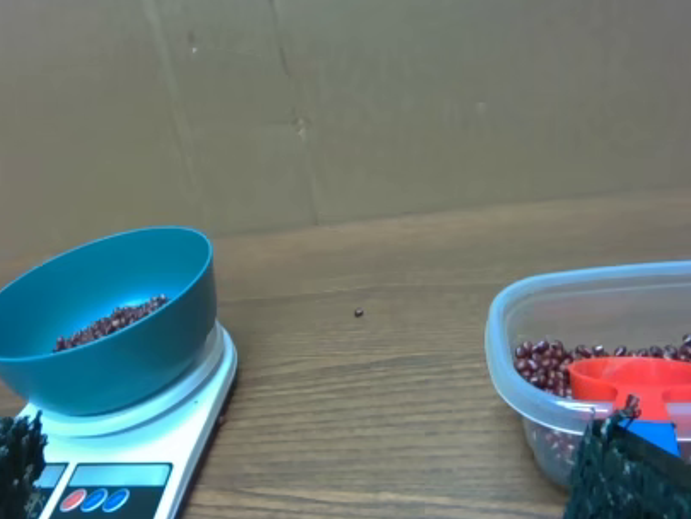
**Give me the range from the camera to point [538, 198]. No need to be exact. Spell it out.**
sixty centimetres

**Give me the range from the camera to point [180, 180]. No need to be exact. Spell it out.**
sixty-six centimetres

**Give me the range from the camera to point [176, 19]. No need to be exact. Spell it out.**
fifty-seven centimetres

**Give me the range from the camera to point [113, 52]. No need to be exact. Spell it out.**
sixty centimetres

